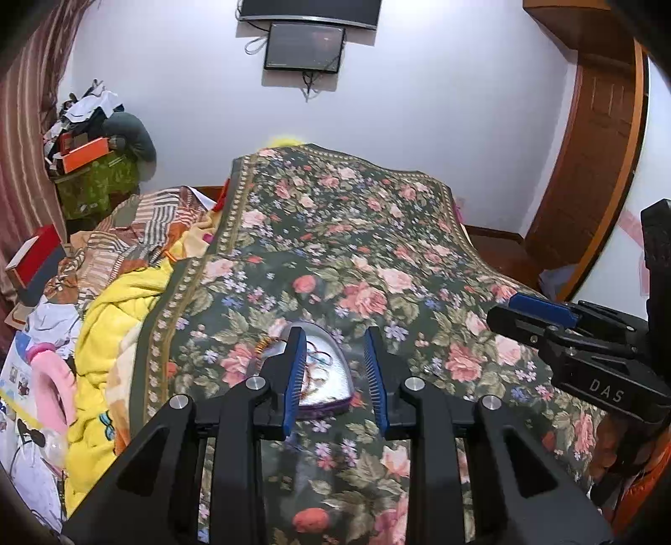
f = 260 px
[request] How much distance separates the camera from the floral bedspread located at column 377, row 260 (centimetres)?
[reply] 39.7
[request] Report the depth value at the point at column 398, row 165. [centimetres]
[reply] 153.7
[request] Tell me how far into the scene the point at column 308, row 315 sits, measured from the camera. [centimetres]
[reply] 30.8
